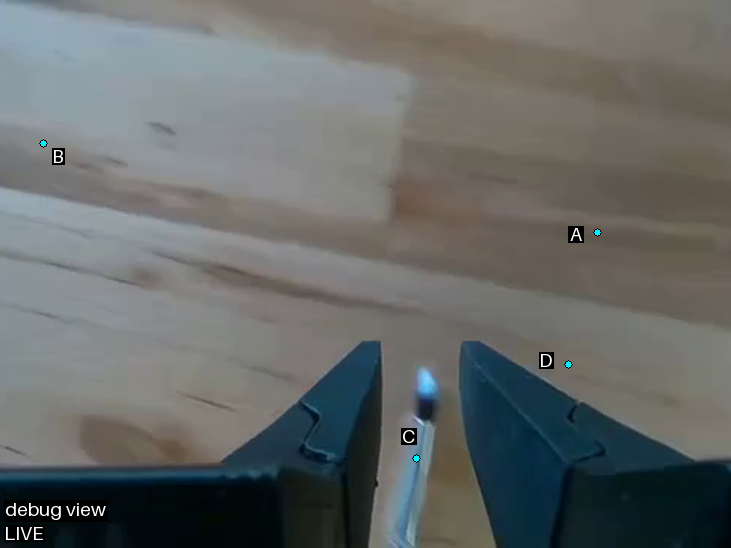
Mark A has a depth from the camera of 111 millimetres.
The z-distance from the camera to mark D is 117 millimetres.
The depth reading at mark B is 125 millimetres.
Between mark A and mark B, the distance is 136 millimetres.
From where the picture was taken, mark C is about 126 millimetres away.
